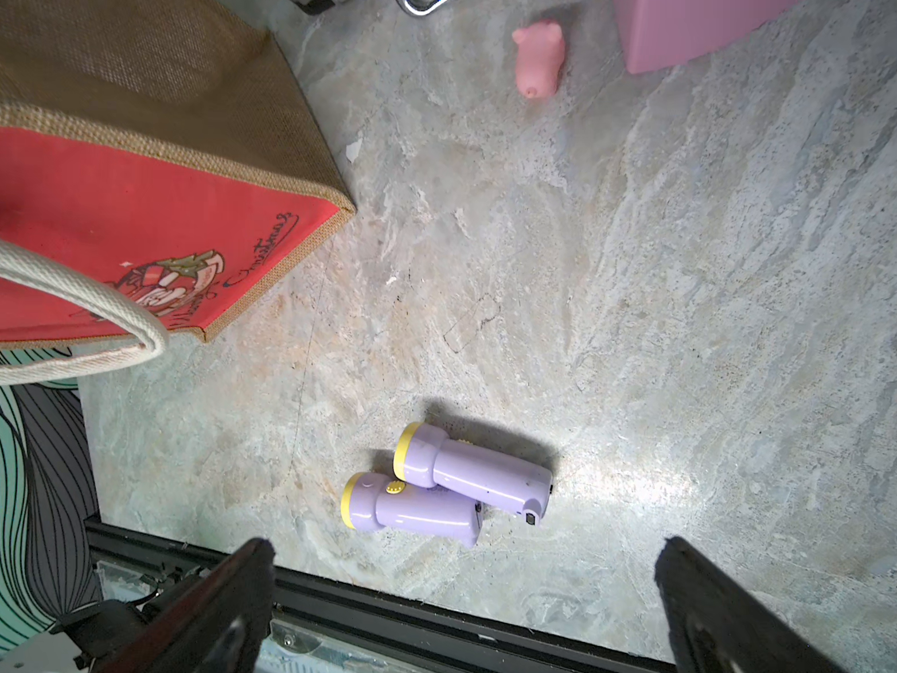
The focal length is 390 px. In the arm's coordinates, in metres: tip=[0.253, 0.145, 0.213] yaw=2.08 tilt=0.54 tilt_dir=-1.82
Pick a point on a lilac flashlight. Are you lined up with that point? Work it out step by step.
Lilac flashlight: at (490, 477)
Where the gripper would land: (572, 384)
Offset right in the image ≈ -0.053 m
Offset up in the image ≈ -0.063 m
Image right, in the arm's axes = (cos(yaw), sin(yaw)) = (cos(2.08), sin(2.08)) = (-0.487, 0.873)
Image up, in the arm's axes = (-sin(yaw), cos(yaw)) = (-0.873, -0.487)
Move = offset right * image right + offset up * image up = -0.053 * (-0.487, 0.873) + (-0.063) * (-0.873, -0.487) = (0.081, -0.016) m
New position = tip + move = (0.253, 0.145) + (0.081, -0.016) = (0.334, 0.129) m
Distance to move = sqrt(0.081^2 + (-0.016)^2) = 0.083 m
Lined up (within 0.02 m)? 0.083 >= 0.02, so no
